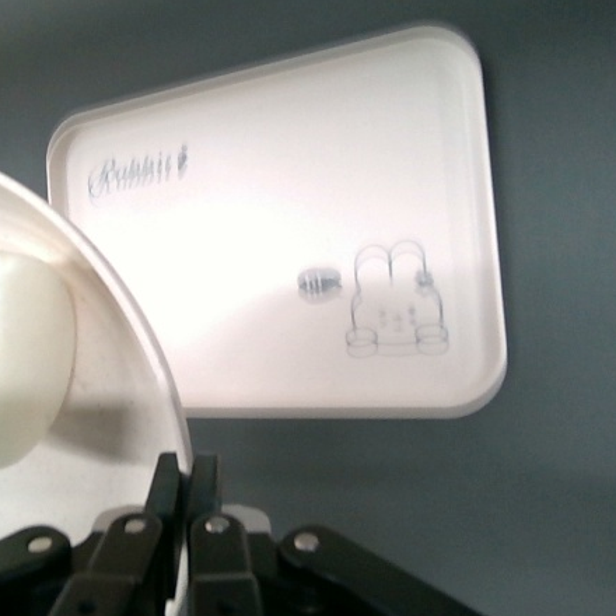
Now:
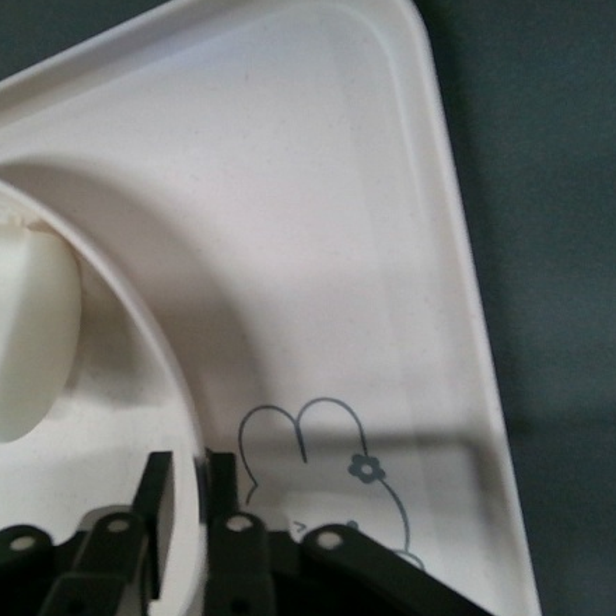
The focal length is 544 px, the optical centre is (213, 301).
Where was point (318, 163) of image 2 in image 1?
[414, 121]
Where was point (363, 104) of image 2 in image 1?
[439, 96]
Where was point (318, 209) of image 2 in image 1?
[411, 142]
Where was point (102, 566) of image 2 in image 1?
on the gripper
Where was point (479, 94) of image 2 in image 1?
[492, 98]
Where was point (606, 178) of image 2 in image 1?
[543, 137]
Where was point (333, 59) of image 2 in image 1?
[428, 75]
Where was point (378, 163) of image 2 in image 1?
[443, 122]
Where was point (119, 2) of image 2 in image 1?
[324, 39]
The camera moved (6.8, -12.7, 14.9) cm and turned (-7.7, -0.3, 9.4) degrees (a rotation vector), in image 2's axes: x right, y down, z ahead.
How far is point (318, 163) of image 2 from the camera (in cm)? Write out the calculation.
Same point in image 1: (414, 121)
Lens distortion: small
Corrected for the turn = (414, 121) rotated by (7.7, 0.3, -9.4) degrees = (389, 2)
Parallax in y = 2 − 163 = -161 px
Pixels from centre = 2 − 301 = -299 px
Depth = (focal length × move down − pixels from centre × move ahead) / parallax = (544 × (-12.7) − (-299) × 14.9) / (-161) = (-6908.8 − (-4455.1)) / (-161) = -2453.7 / (-161) = 15.2 cm
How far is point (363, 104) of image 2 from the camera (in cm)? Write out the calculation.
Same point in image 1: (439, 96)
Lens distortion: small
Corrected for the turn = (439, 96) rotated by (7.7, 0.3, -9.4) degrees = (413, -31)
Parallax in y = -31 − 104 = -135 px
Pixels from centre = -31 − 301 = -332 px
Depth = (focal length × move down − pixels from centre × move ahead) / parallax = (544 × (-12.7) − (-332) × 14.9) / (-135) = (-6908.8 − (-4946.8)) / (-135) = -1962 / (-135) = 14.5 cm
